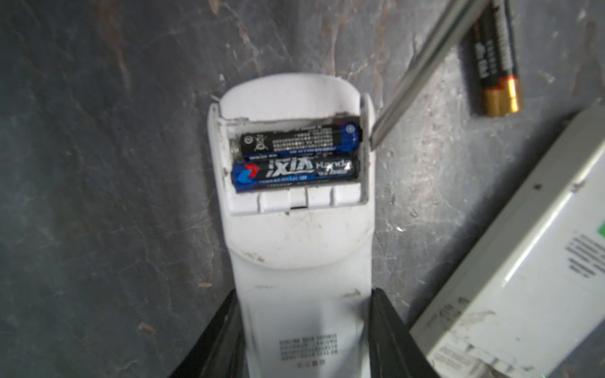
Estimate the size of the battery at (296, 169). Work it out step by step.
True span ≈ 4.5 cm
Edges: (232, 177), (358, 163)
Apparent span = √((358 - 232)² + (177 - 163)²) = 127 px
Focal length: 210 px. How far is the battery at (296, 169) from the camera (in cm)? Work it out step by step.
Depth = focal length · true span / apparent span = 210 · 4.5 / 127 = 7.4 cm
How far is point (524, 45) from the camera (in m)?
0.082
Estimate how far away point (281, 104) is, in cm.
7.0
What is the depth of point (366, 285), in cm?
8.6
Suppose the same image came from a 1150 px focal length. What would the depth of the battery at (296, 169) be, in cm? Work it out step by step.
Depth = focal length · true span / apparent span = 1150 · 4.5 / 127 = 40.7 cm
